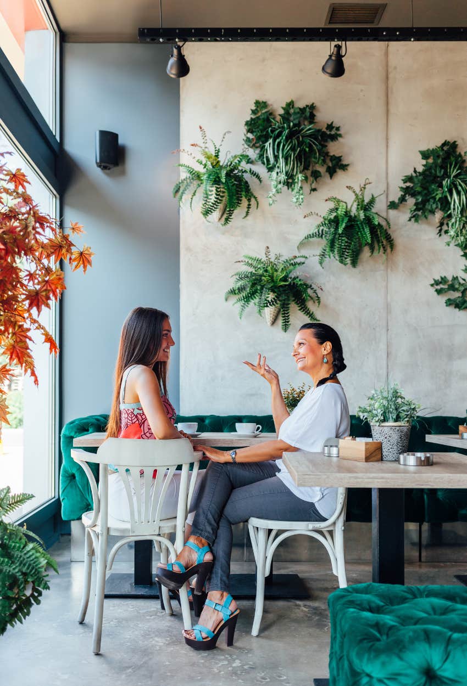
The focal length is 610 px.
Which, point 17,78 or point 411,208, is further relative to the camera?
point 411,208

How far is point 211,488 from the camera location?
2.60 metres

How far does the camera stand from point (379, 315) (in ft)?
14.3

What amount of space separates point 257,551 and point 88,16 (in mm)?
3751

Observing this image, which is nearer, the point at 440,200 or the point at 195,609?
the point at 195,609

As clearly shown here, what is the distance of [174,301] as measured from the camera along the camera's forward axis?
4.39m

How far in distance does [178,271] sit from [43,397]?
1289 millimetres

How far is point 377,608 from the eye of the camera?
1.48 m

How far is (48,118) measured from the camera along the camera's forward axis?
14.1 ft

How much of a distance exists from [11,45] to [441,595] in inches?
135

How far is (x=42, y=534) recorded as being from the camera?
382 centimetres

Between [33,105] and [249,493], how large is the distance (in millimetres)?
2691

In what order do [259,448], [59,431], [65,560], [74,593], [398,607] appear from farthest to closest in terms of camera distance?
[59,431]
[65,560]
[74,593]
[259,448]
[398,607]

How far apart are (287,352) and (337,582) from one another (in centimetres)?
165

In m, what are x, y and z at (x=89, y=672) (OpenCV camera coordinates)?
(-0.51, 1.17, 2.17)

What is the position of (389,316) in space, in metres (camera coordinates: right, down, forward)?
(1.12, -0.19, 4.37)

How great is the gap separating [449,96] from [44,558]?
13.9 ft

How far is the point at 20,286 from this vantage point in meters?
1.82

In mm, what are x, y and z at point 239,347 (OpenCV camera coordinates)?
(45, 29, 4359)

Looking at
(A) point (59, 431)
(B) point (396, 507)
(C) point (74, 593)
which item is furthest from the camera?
(A) point (59, 431)

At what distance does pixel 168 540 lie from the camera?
2424mm

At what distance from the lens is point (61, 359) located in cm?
438

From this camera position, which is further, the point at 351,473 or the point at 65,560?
the point at 65,560
